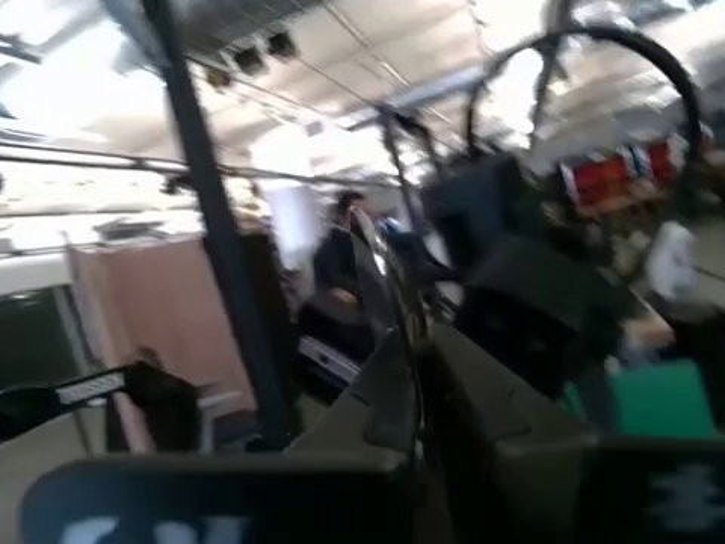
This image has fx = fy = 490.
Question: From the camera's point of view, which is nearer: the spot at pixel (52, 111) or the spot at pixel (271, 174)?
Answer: The spot at pixel (52, 111).

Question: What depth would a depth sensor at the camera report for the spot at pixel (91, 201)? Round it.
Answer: About 430 centimetres.

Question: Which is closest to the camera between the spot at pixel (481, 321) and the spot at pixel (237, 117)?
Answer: The spot at pixel (481, 321).

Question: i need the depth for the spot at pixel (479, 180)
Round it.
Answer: About 26 centimetres.

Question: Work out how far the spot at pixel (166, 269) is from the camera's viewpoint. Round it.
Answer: About 349 centimetres.

